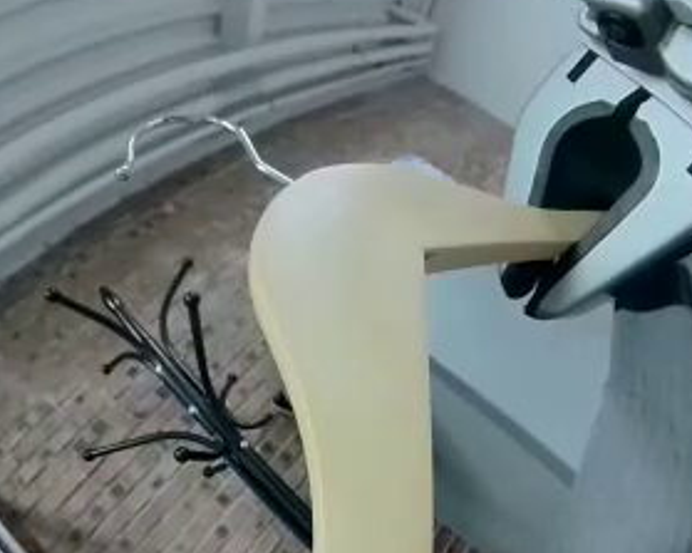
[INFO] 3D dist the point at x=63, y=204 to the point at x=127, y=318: 92 cm
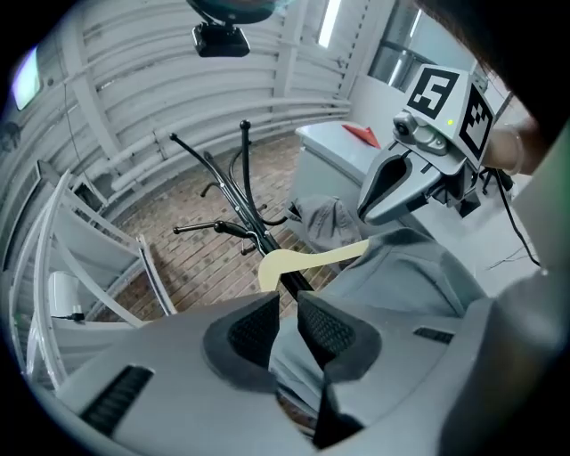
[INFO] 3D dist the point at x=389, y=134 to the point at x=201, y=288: 380 cm
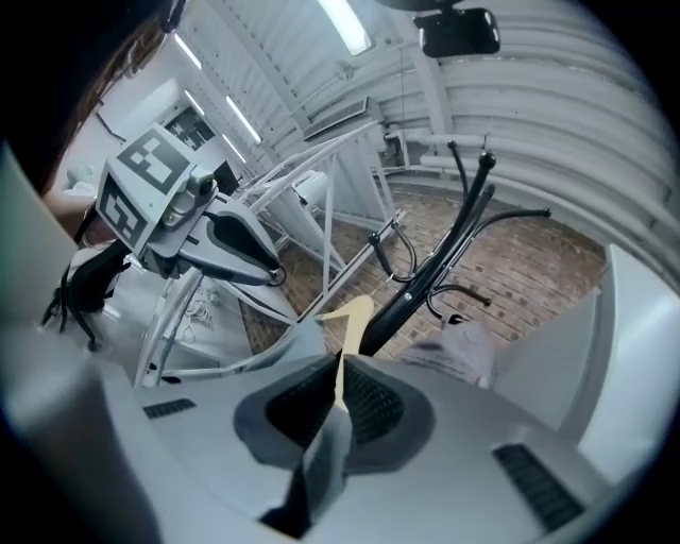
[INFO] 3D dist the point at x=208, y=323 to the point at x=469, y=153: 197 cm
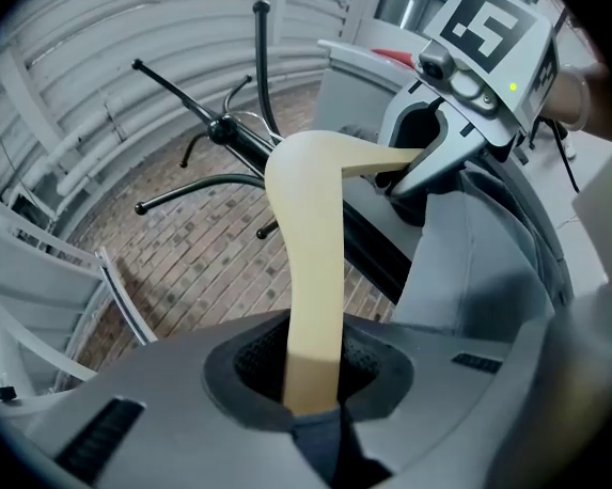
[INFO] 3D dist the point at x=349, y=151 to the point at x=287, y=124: 124 cm
